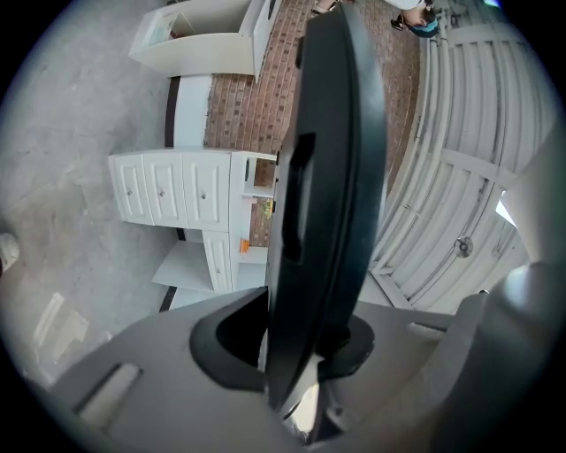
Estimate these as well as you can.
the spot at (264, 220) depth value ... 1456 mm
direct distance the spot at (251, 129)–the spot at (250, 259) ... 1220 mm
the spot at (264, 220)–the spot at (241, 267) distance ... 551 mm
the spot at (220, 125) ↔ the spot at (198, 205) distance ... 802 mm
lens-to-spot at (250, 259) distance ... 1334 mm
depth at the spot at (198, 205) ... 568 mm
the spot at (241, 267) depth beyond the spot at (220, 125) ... 348 mm
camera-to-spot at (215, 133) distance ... 915 mm
